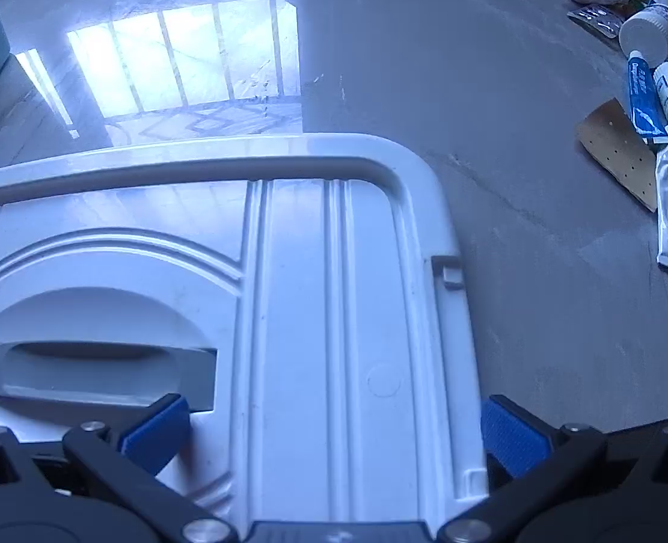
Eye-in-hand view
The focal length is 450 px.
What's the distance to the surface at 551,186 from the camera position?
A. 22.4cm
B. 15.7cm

A

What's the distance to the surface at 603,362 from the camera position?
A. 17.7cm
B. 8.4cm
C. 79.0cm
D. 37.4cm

A

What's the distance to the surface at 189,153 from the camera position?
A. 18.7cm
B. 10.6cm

A

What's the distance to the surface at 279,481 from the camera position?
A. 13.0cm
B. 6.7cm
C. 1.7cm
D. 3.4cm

A

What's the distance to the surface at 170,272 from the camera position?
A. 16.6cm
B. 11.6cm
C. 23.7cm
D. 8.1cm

A

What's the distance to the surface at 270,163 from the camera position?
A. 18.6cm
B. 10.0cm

A

